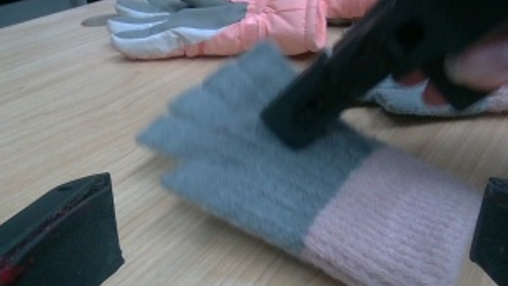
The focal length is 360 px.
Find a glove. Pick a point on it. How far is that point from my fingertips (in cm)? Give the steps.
Where the fingertips would meet: pixel (291, 200), depth ≈ 11.4 cm
Glove: pixel (370, 214), depth ≈ 15.0 cm
Ahead = object depth − fingertip depth = 15.0 − 11.4 = 3.6 cm
Right of the fingertips ≈ 3.6 cm
Down from the fingertips ≈ 0.9 cm
Total distance = √(ahead² + right² + down²) = √(3.6² + 3.6² + 0.9²) = 5.2 cm
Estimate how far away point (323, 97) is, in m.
0.148
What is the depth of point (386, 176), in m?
0.165
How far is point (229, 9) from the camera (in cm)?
31.3
